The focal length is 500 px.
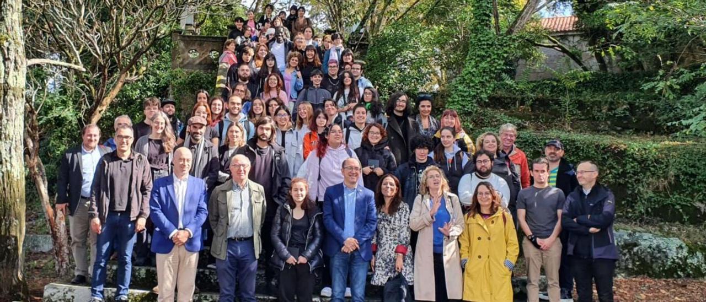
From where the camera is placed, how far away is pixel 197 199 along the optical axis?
4930mm

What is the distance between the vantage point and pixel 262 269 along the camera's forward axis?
5.90 metres

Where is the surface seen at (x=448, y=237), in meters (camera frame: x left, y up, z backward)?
(-0.98, -0.89, -5.11)

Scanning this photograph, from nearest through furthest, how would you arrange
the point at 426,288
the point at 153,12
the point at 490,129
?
the point at 426,288 < the point at 153,12 < the point at 490,129

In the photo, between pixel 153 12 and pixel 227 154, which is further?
pixel 153 12

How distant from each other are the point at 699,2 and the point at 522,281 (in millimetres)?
4669

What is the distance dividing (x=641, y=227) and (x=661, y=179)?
0.95m

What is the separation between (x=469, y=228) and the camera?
16.9 feet

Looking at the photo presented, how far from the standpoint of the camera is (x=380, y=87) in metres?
12.5

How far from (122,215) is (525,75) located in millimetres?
11990

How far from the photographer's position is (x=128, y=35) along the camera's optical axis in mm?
8109

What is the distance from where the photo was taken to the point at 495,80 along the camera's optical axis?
13.1 m

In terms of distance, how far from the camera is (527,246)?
5.47 m

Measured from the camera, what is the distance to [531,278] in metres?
5.40

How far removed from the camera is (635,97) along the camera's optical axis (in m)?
12.2

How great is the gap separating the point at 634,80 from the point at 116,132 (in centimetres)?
1400

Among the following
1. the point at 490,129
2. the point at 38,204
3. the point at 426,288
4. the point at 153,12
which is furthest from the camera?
the point at 38,204

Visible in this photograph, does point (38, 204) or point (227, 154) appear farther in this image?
point (38, 204)

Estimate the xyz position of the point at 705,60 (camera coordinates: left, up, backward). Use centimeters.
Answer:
(-744, 191, -1052)

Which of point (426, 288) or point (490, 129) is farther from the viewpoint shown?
point (490, 129)

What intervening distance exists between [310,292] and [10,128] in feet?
12.4

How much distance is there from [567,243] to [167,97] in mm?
10958

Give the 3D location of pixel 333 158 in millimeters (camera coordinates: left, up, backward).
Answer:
(220, -86, -5758)
